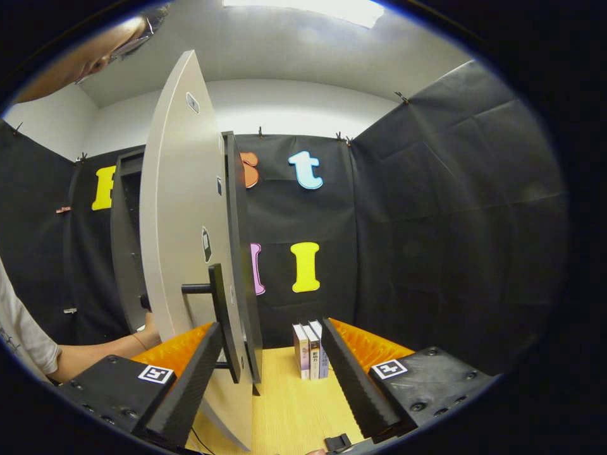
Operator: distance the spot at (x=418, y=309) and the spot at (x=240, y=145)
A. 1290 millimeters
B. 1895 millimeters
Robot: A
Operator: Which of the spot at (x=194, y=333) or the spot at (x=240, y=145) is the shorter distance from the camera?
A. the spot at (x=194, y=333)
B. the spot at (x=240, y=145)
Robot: A
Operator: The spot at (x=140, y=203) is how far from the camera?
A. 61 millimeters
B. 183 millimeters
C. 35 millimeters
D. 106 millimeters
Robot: D
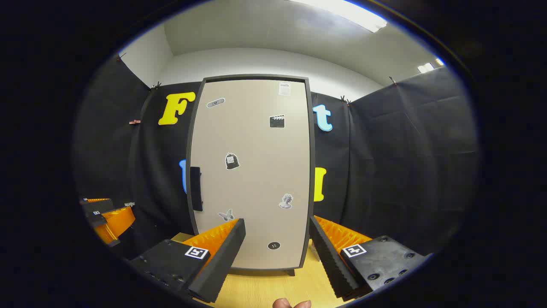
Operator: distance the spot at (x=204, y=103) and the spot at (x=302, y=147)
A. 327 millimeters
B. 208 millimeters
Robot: A
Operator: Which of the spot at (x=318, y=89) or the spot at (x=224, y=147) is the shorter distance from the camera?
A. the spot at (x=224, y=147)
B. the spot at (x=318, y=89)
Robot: A
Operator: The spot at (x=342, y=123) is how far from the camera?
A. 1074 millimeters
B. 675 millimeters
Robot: A
